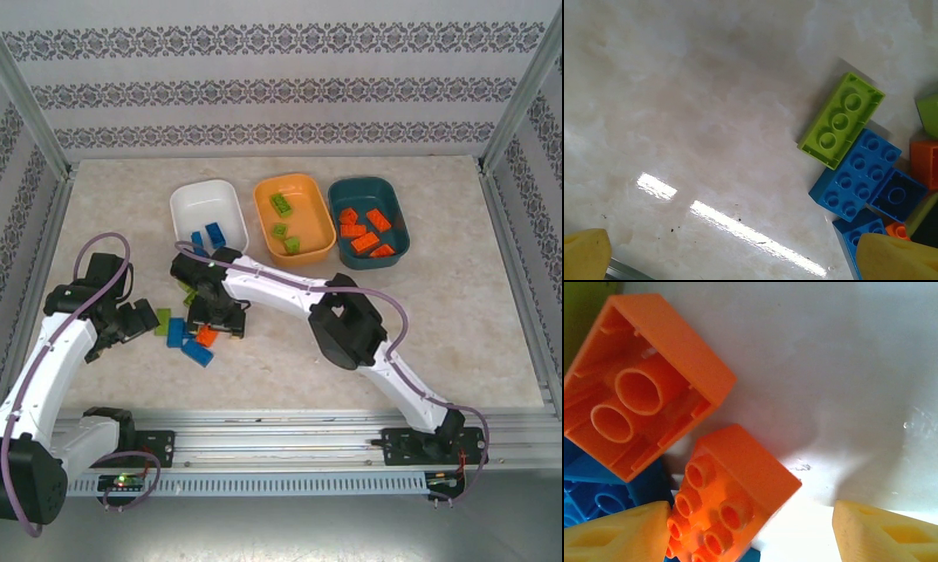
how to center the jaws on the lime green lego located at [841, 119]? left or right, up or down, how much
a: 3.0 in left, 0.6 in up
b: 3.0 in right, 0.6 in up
b

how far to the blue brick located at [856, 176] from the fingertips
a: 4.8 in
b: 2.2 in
a

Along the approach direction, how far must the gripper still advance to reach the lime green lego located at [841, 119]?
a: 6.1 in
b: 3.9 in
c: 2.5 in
b

